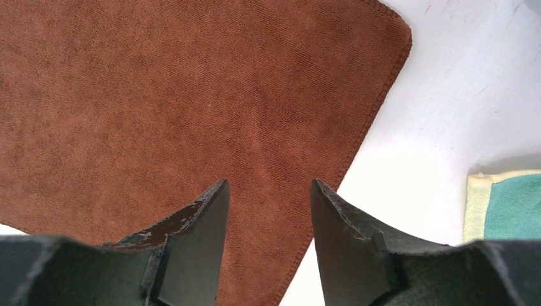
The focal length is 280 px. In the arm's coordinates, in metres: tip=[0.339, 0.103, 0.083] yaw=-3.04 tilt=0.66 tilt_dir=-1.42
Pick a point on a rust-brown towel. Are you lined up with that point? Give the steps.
Rust-brown towel: pixel (168, 95)
Going straight down, the gripper lands at: (274, 152)
Error right in the picture ≈ -0.083 m
Error up in the picture ≈ 0.046 m
Picture right, in the arm's axes = (cos(yaw), sin(yaw)) = (cos(-3.04), sin(-3.04)) = (-0.995, -0.101)
Picture up, in the arm's axes = (-sin(yaw), cos(yaw)) = (0.101, -0.995)
Move = error right × picture right + error up × picture up = -0.083 × (-0.995, -0.101) + 0.046 × (0.101, -0.995) = (0.087, -0.037) m
Target = tip + move = (0.339, 0.103) + (0.087, -0.037) = (0.426, 0.066) m
Length of the move = √(0.087² + (-0.037)²) = 0.095 m
Lined up (within 0.02 m)? 0.095 ≥ 0.02, so no
